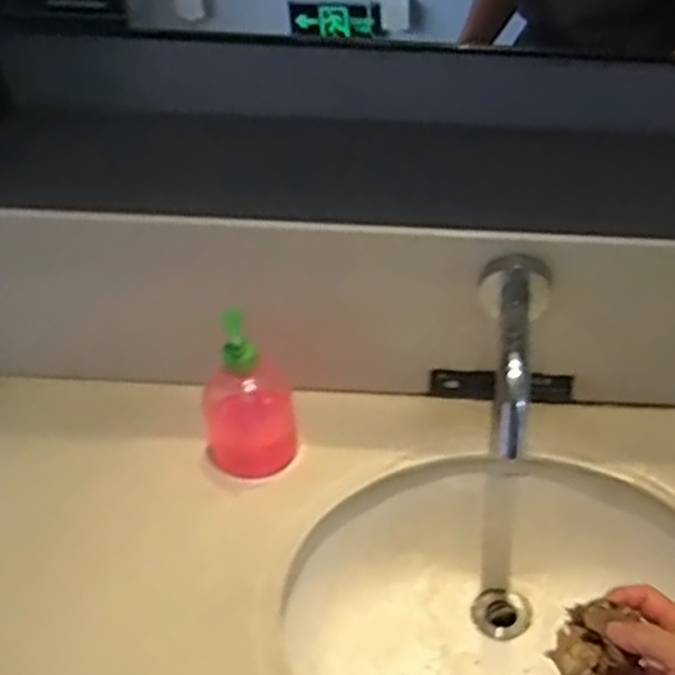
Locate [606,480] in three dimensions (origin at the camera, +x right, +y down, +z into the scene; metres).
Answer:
(0.263, 0.139, 0.804)

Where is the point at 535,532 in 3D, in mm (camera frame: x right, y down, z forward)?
(206, 204, 864)

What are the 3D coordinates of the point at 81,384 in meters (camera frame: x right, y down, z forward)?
(-0.254, 0.050, 0.913)

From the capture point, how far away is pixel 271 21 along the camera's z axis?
9.152 feet

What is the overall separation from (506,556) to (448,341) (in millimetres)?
243

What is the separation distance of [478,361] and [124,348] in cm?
35.7

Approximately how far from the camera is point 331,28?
272.5 centimetres

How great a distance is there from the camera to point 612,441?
2.709 feet

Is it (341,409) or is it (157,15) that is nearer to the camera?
(341,409)

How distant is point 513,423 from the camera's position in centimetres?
70.3

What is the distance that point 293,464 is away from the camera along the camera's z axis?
0.821 m

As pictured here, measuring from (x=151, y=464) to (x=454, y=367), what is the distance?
0.999 feet

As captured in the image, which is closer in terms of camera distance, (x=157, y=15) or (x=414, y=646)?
(x=414, y=646)

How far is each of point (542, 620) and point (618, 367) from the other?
0.897 ft

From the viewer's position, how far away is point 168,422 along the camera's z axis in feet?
2.869

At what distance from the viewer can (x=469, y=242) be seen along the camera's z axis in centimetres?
76.8

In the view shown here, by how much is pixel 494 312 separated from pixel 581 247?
0.319ft

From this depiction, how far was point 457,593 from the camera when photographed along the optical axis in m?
0.884

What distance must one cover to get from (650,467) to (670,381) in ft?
0.307

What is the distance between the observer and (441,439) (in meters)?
0.882
